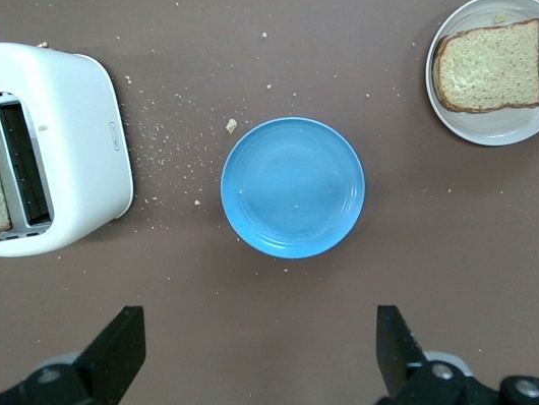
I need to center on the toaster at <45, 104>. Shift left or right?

Left.

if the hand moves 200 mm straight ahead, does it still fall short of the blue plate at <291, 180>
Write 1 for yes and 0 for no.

1

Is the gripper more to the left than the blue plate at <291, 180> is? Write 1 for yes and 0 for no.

1

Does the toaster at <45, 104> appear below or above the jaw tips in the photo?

Above.

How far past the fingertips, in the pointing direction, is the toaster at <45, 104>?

0.237 m.

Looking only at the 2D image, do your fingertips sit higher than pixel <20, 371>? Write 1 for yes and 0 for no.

1.

